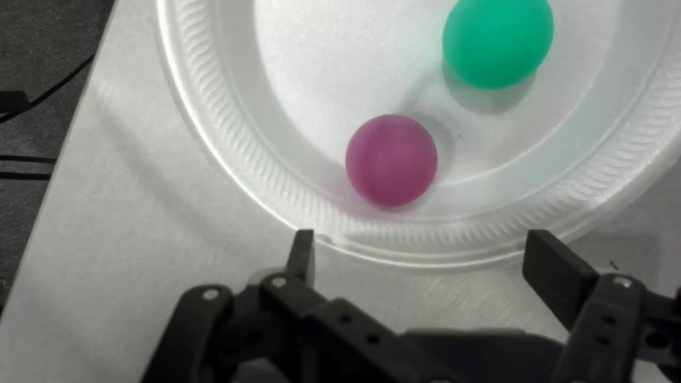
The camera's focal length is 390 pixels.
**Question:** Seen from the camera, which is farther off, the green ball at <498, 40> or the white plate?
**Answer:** That's the white plate.

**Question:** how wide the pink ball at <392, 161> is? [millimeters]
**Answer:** Close to 40 mm.

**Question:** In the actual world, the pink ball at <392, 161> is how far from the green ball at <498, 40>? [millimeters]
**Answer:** roughly 59 mm

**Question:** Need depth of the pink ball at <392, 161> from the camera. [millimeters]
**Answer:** About 162 mm.

